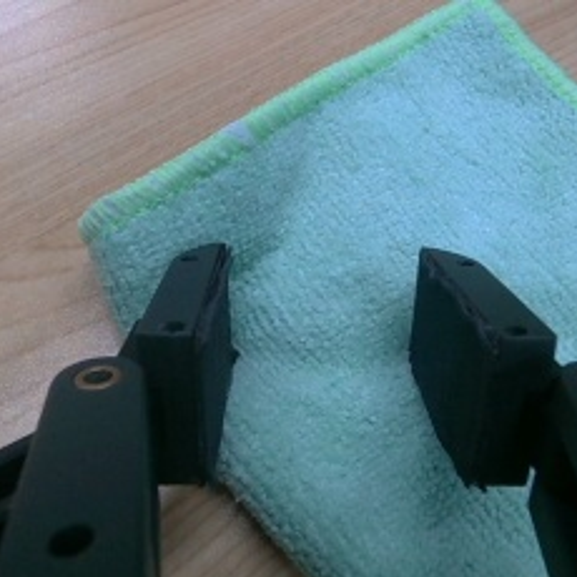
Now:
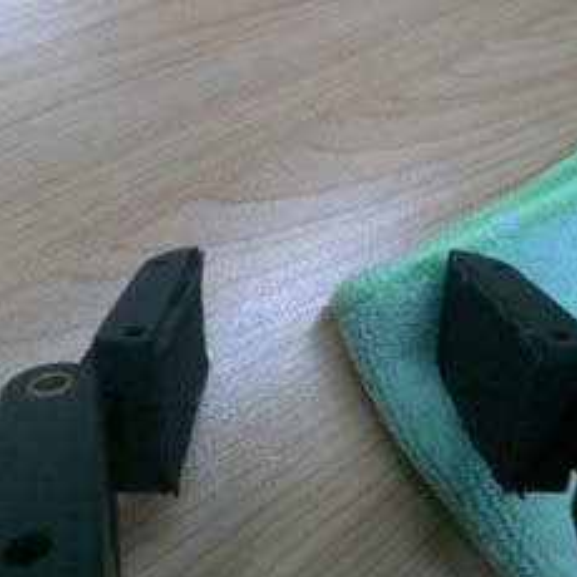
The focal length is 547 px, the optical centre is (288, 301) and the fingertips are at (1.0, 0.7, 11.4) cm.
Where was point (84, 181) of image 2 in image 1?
[5, 184]
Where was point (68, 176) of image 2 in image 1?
out of view
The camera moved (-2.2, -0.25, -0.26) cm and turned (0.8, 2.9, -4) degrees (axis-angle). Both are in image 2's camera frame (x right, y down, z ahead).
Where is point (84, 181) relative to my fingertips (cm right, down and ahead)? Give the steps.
Same point in image 1: (5, 184)
Lens distortion: small
With the camera's turn undone = (5, 184) rotated by (-0.8, -2.9, 4) degrees = (-21, 168)
Parallax in x = -21 - 84 = -105 px
Pixels from centre = -21 - 288 = -309 px
Depth = (focal length * move right - pixels from centre * move ahead) / parallax = (547 * (-2.2) - (-309) * (-0.26)) / (-105) = (-1203.4 - 80.34) / (-105) = -1283.74 / (-105) = 12.2 cm
Right of the camera = (x - centre x) * depth / focal length = (84 - 288) * 12.2 / 547 = -4.5 cm
Down from the camera = (y - centre y) * depth / focal length = (181 - 301) * 12.2 / 547 = -2.7 cm
Offset = (right, down, depth) - fingertips = (-4.5, -2.7, 12.2) - (1.0, 0.7, 11.4) = (-5.5, -3.4, 0.8) cm
Between the fingers? no
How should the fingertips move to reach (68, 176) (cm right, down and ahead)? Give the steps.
Same point in image 1: out of view, so can't triangulate
Depth by eye ≈ 11.9 cm
Right of the camera = (x - centre x) * depth / focal length = (68 - 288) * 11.9 / 547 = -4.8 cm
Down from the camera = (y - centre y) * depth / focal length = (176 - 301) * 11.9 / 547 = -2.7 cm
Offset = (right, down, depth) - fingertips = (-4.8, -2.7, 11.9) - (1.0, 0.7, 11.4) = (-5.8, -3.4, 0.5) cm
Between the fingers? no
